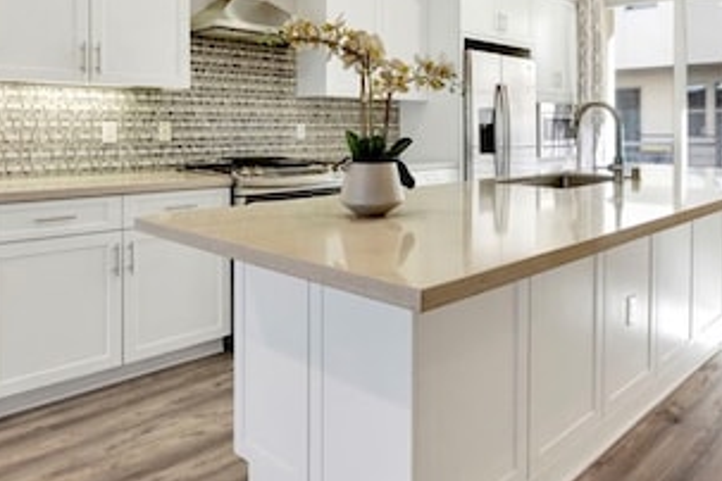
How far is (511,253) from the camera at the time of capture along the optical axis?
3.83 ft

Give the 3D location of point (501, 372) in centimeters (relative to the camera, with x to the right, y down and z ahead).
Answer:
(39, 34, 168)

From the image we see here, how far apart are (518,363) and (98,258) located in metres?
1.94

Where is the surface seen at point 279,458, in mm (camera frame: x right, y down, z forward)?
(-206, 595, 1923)

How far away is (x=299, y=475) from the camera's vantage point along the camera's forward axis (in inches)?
73.1

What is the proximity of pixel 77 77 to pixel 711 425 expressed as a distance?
313cm

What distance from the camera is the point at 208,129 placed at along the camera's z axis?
377 cm

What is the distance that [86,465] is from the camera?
2.40 m

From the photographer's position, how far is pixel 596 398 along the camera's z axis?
210cm

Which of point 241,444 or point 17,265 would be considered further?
point 17,265

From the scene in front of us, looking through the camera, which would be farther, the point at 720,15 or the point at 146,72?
the point at 720,15

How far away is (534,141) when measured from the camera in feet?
16.1

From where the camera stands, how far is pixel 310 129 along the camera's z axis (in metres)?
4.29

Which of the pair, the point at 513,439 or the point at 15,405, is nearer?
the point at 513,439

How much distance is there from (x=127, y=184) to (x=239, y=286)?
1.19 meters

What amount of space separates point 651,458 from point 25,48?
3038 millimetres

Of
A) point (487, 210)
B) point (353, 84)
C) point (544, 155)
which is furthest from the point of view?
point (544, 155)

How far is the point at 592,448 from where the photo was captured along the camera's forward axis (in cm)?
213

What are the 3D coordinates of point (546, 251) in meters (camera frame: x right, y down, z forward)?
(0.37, 0.02, 1.17)

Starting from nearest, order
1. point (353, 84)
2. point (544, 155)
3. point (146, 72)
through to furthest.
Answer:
point (146, 72) → point (353, 84) → point (544, 155)

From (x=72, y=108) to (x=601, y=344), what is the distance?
277 cm

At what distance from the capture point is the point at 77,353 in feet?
9.44

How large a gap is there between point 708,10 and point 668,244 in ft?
10.8
